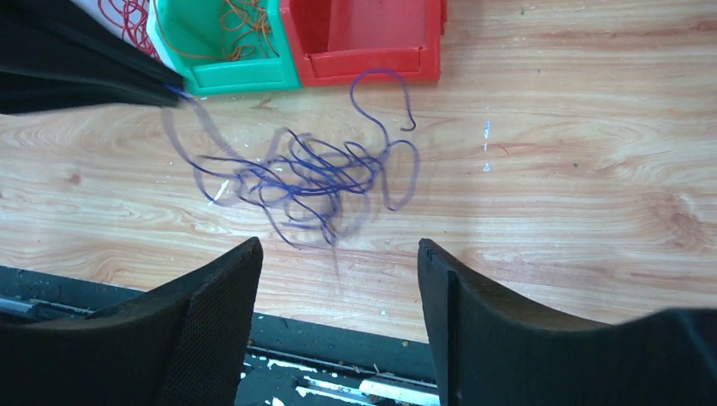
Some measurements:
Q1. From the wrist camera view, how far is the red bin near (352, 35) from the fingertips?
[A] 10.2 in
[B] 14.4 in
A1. A

